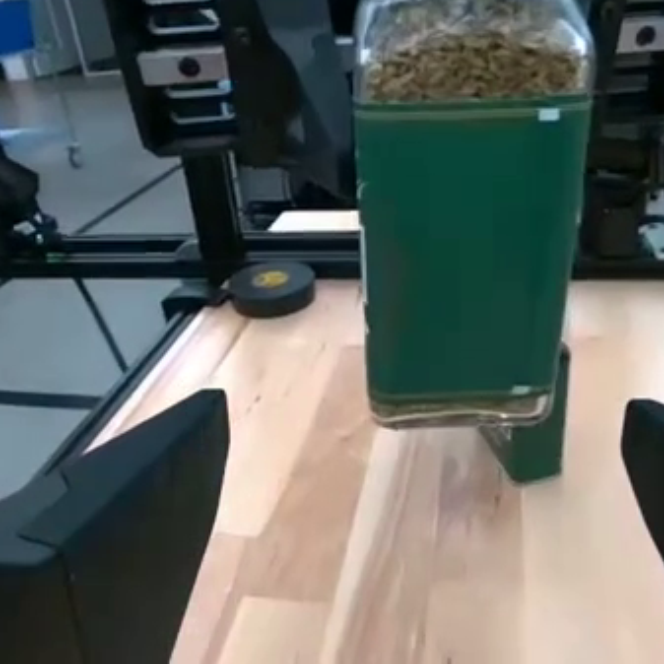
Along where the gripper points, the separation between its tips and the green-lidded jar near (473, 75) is 2 cm.
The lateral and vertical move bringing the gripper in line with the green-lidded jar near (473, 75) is 1 cm to the right and 6 cm up.
